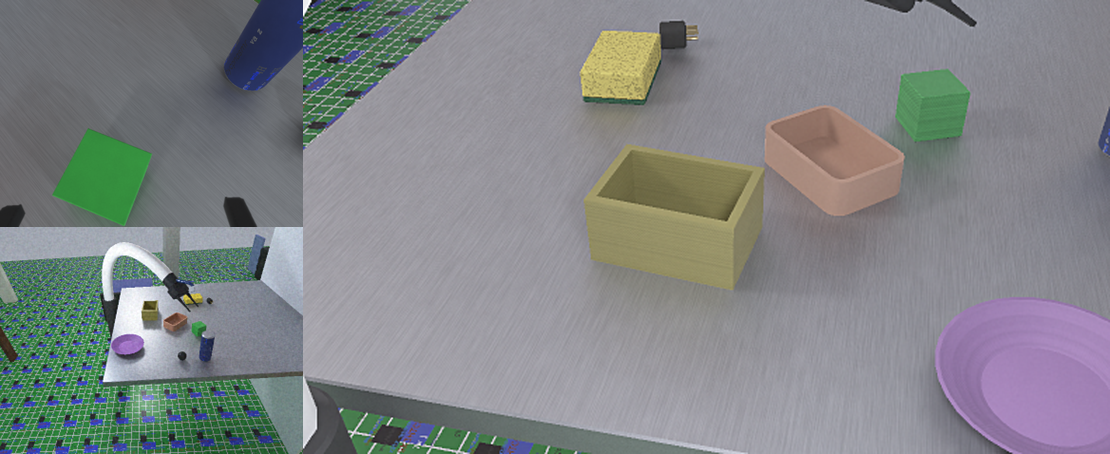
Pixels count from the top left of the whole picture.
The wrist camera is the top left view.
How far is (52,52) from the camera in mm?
271

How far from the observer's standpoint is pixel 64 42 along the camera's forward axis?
278mm

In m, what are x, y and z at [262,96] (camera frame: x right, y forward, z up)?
(0.122, 0.271, 0.019)

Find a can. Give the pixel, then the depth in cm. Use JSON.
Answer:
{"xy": [265, 43], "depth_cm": 20.8}

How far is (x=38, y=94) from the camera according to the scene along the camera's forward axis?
248 mm

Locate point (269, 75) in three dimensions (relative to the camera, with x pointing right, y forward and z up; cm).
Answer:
(11.6, 24.1, 3.8)

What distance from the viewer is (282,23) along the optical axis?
0.611ft

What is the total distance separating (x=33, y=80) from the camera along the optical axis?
254mm

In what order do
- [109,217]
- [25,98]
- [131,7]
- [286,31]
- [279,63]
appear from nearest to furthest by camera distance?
[109,217] < [286,31] < [279,63] < [25,98] < [131,7]

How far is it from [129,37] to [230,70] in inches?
4.82

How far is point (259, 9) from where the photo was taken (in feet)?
0.668

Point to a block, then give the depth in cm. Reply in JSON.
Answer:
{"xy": [103, 176], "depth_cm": 17.0}

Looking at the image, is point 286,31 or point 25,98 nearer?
point 286,31

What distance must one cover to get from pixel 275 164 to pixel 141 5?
24.2 cm

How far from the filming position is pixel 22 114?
0.238m

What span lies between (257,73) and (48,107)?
208 millimetres

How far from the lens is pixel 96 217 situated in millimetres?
206

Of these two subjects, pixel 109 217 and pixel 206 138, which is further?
pixel 206 138

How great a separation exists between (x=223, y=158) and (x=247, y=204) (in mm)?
46
